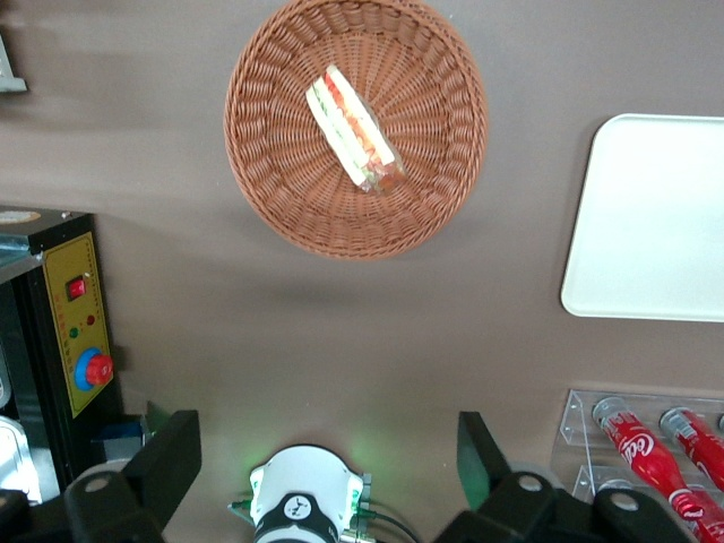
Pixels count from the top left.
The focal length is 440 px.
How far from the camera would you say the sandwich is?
approx. 0.441 m
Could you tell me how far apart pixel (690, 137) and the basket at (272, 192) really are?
approx. 0.514 m
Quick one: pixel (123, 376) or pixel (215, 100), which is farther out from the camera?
pixel (123, 376)
